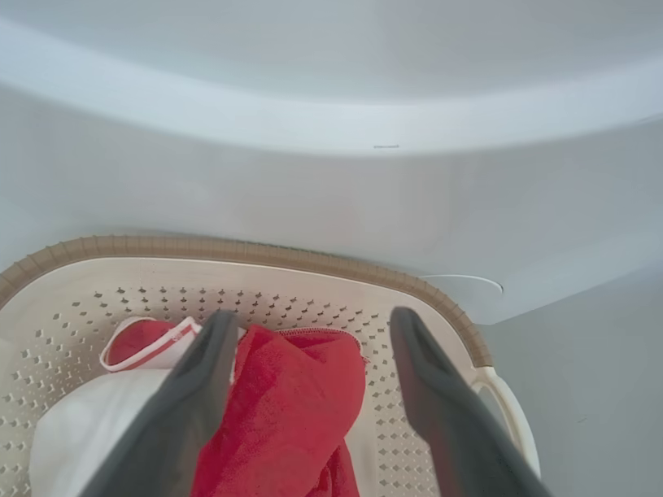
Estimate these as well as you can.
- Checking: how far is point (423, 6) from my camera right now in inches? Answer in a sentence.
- The camera is separated from point (423, 6) by 5.0 in.
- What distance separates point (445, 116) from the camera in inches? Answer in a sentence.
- The distance between the lens and point (445, 116) is 6.3 in.
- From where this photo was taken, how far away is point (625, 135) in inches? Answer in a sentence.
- Point (625, 135) is at a depth of 6.1 in.
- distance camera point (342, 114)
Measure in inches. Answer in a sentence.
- By my estimate, point (342, 114) is 6.4 in from the camera.
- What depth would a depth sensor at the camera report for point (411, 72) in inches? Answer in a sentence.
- The distance between the camera and point (411, 72) comes out to 5.9 in.
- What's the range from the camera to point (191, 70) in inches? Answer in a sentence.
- From the viewpoint of this photo, point (191, 70) is 5.8 in away.
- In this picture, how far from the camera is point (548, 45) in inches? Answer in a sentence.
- Along the camera's viewing axis, point (548, 45) is 5.4 in out.
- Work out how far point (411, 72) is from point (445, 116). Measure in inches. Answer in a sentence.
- From point (411, 72) to point (445, 116) it is 0.9 in.
